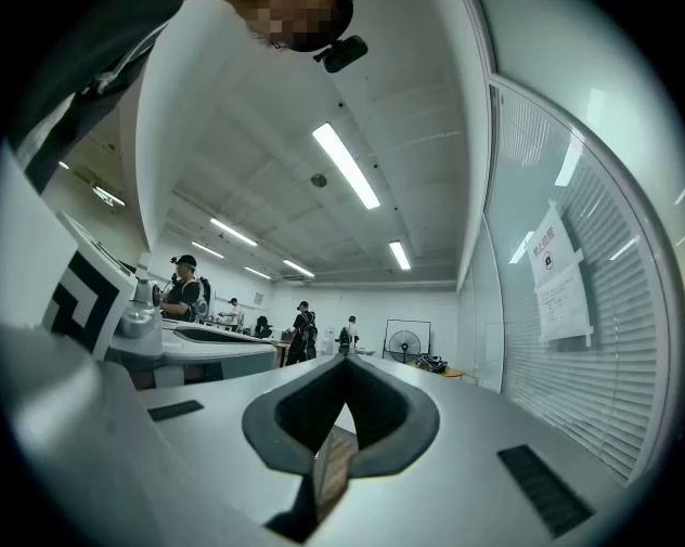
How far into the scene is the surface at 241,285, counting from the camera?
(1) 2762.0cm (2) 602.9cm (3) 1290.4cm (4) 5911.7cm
2
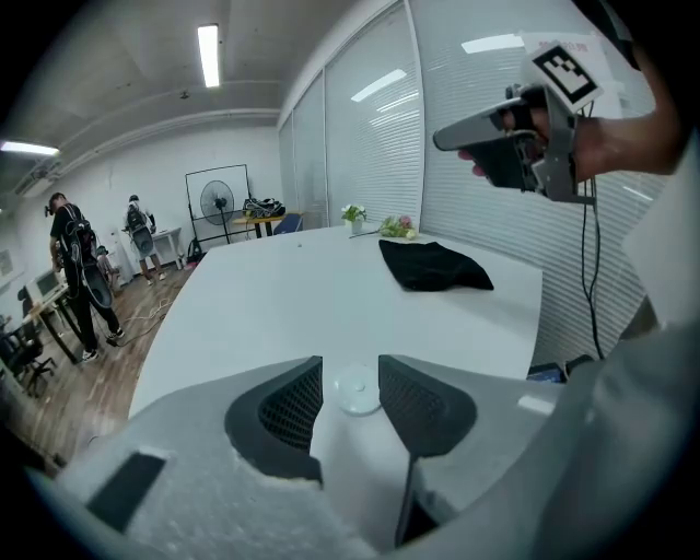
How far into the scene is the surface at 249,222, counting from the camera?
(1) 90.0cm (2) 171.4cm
2
